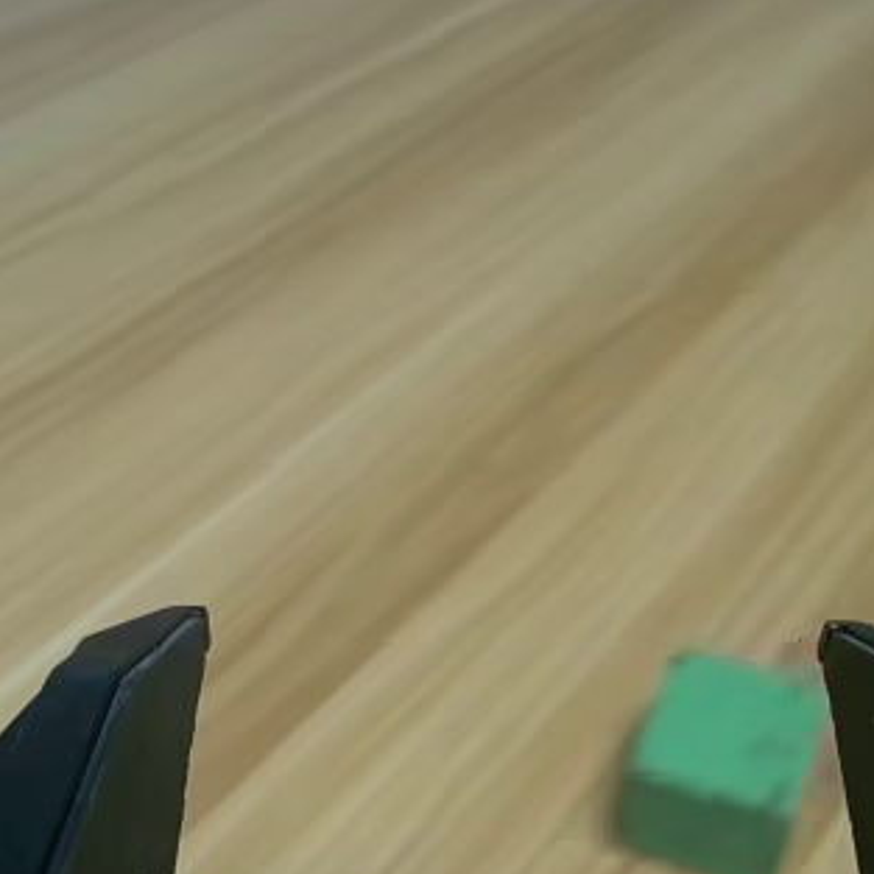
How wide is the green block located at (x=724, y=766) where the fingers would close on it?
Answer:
4.0 centimetres.
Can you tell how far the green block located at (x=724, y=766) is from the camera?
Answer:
25.1 centimetres.
